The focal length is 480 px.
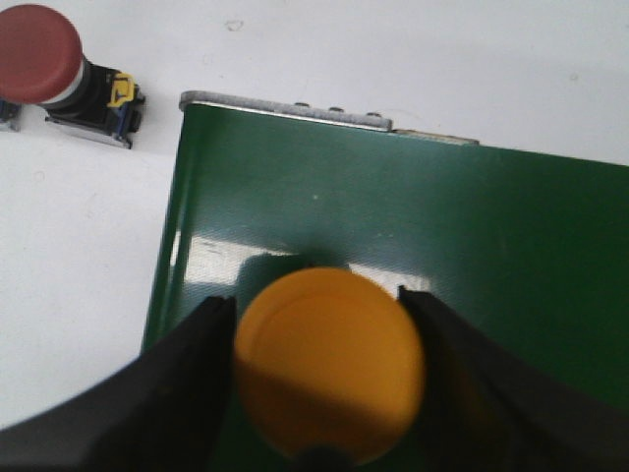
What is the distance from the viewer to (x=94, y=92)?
208 millimetres

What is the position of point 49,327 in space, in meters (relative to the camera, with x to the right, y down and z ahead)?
(-0.129, 0.055, 0.237)

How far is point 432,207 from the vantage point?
17.7 cm

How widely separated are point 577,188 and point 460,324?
0.108 meters

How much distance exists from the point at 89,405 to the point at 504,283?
144mm

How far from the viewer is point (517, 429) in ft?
0.228

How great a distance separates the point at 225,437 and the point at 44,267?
13.7 centimetres

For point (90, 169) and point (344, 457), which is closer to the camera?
point (344, 457)

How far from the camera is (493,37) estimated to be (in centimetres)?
26.0

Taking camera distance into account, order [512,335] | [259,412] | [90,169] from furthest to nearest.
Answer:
[90,169] → [512,335] → [259,412]

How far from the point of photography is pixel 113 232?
0.799ft

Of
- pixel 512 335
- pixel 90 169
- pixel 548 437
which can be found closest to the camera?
pixel 548 437

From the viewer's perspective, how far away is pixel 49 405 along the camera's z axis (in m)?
0.232

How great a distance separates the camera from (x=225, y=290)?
0.567ft

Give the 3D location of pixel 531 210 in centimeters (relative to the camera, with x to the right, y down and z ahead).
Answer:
(7.9, -0.1, 17.8)

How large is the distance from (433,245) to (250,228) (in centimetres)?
6.7

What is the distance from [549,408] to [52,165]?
0.819ft

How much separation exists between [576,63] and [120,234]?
0.832ft

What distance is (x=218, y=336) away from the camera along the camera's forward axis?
0.104 meters

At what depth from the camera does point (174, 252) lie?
174 millimetres

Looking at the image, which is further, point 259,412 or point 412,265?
point 412,265

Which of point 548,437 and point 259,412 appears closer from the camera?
point 548,437

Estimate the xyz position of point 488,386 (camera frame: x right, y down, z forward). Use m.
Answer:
(0.028, 0.028, 0.078)
